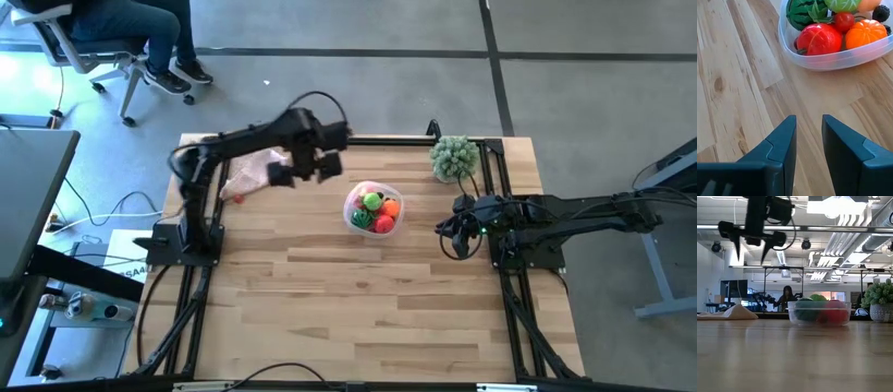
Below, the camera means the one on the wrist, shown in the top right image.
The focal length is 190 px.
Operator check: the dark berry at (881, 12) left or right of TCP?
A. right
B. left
A
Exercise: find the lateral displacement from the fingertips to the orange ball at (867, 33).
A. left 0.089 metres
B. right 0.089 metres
B
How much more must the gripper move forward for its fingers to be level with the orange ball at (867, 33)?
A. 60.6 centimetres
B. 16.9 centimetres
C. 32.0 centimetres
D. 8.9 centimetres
B
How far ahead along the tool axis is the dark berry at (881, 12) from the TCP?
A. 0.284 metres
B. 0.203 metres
B
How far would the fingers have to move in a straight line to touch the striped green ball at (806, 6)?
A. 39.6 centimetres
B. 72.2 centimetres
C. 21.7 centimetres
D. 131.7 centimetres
C
